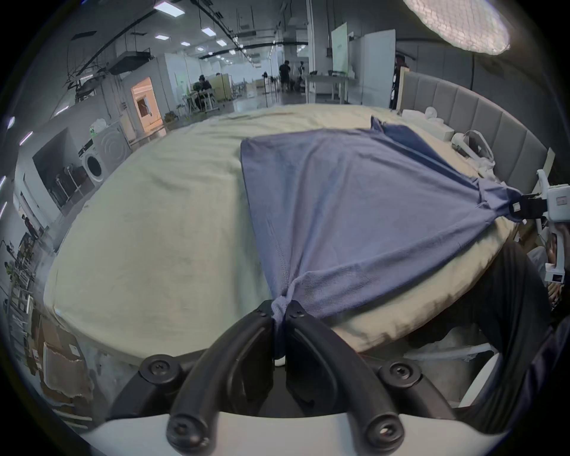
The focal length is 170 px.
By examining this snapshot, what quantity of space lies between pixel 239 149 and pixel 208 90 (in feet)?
20.23

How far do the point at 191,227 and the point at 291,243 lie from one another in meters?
0.15

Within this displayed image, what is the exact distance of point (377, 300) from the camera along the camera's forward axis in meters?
0.15

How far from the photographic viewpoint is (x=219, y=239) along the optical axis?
21.0 centimetres

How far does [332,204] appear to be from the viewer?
23.1 cm

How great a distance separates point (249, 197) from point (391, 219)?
0.700 feet

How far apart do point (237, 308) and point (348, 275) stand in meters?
0.11

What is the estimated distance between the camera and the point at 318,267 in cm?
17.5

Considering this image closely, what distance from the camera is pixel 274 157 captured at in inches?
13.08

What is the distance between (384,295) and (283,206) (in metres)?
0.17

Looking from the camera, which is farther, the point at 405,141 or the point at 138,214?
the point at 405,141

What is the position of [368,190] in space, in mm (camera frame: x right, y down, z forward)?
(137, -63, 253)

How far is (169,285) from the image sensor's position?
169mm

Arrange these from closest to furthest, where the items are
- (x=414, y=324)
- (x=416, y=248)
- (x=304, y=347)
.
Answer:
(x=304, y=347)
(x=414, y=324)
(x=416, y=248)

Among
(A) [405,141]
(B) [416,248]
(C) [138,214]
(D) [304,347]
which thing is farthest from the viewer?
(A) [405,141]

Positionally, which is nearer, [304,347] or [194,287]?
[304,347]

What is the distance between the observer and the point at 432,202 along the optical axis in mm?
233

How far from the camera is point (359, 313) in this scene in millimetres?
145

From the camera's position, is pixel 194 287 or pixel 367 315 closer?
pixel 367 315

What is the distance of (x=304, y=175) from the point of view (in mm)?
277

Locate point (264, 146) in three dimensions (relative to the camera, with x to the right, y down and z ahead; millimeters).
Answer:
(-50, -195, 368)

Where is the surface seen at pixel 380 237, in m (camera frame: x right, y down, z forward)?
(0.123, 0.011, 0.196)

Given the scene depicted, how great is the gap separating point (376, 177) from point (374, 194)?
0.06 meters
